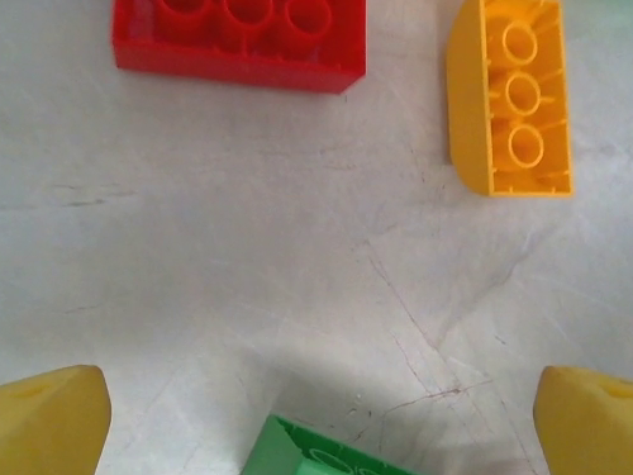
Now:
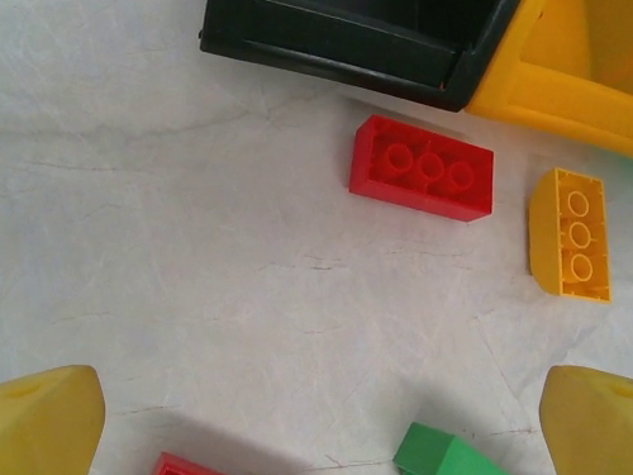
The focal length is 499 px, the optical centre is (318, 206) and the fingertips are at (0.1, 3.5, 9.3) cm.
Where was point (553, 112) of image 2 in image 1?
out of view
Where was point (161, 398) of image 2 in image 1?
out of view
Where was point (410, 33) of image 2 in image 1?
out of view
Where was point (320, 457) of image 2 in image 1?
out of view
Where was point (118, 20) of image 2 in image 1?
out of view
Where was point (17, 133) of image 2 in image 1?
out of view
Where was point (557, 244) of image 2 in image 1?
[484, 114]
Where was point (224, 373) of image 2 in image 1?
out of view
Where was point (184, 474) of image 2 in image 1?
out of view
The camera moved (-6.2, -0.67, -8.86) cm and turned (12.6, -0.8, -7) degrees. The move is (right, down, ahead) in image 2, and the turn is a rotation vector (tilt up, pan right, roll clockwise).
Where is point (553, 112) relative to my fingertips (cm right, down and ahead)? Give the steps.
Same point in image 1: out of view, so can't triangulate
Depth by eye ≈ 23.6 cm
Right of the camera ≈ 11.3 cm
Down from the camera ≈ -4.5 cm
From the fingertips = (right, down, depth) - fingertips = (11.3, -4.5, 23.6) - (0.1, 3.5, 9.3) = (11.2, -8.0, 14.3) cm
Between the fingers? no
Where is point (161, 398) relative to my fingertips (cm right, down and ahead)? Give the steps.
Same point in image 1: out of view, so can't triangulate
Depth by eye ≈ 18.4 cm
Right of the camera = (x - centre x) · depth / focal length = (161 - 318) · 18.4 / 499 = -5.8 cm
Down from the camera = (y - centre y) · depth / focal length = (398 - 206) · 18.4 / 499 = 7.1 cm
From the fingertips = (right, down, depth) - fingertips = (-5.8, 7.1, 18.4) - (0.1, 3.5, 9.3) = (-5.9, 3.6, 9.1) cm
Between the fingers? no
